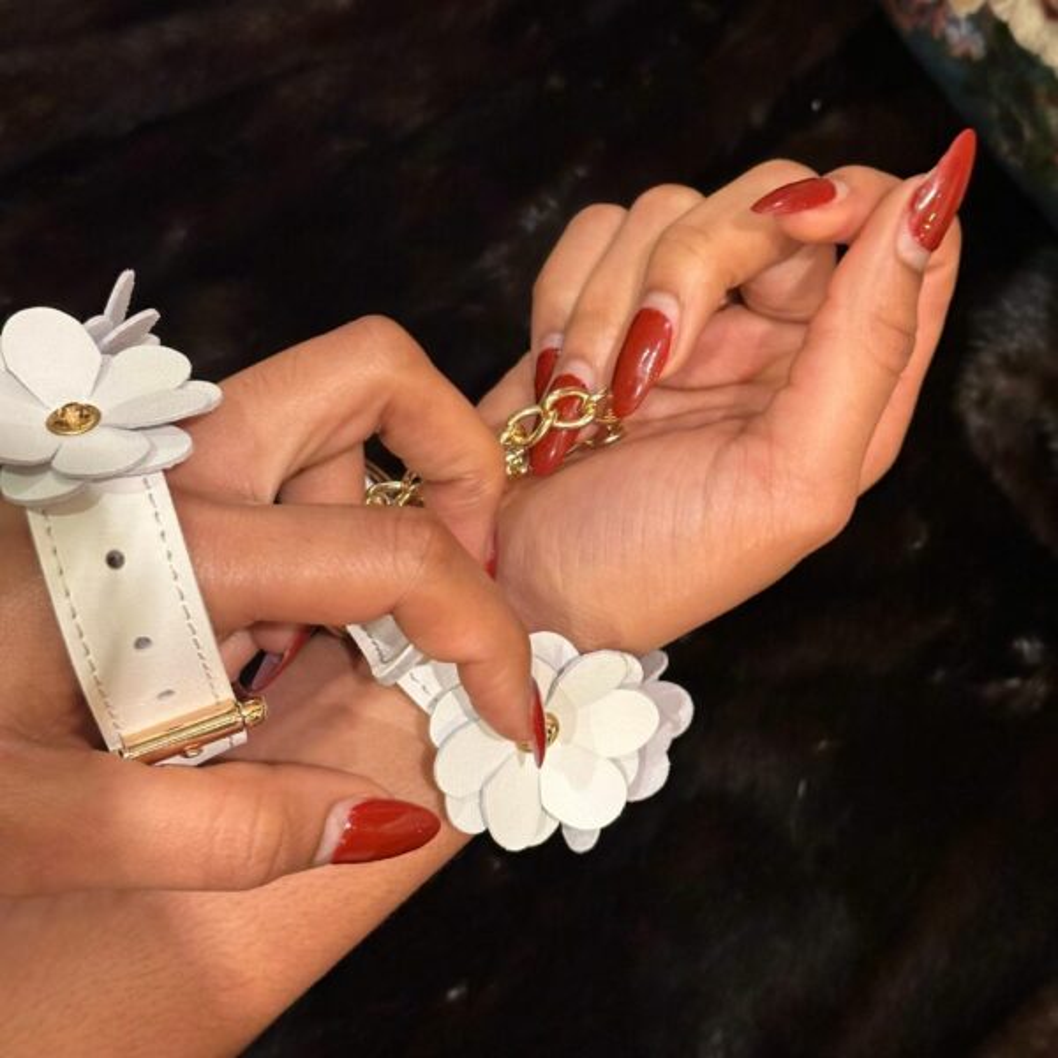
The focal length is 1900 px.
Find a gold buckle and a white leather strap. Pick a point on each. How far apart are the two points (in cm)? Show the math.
Gold buckle: at (194, 730), depth ≈ 37.4 cm
White leather strap: at (133, 610), depth ≈ 35.6 cm
Gap in the image plane ≈ 2.6 cm
Depth gap = 37.4 - 35.6 = 1.8 cm
Distance = √(gap in the image plane² + depth gap²) = √(2.6² + 1.8²) = 3.2 cm
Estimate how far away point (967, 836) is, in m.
0.484
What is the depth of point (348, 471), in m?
0.443
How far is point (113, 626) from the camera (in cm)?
35.6
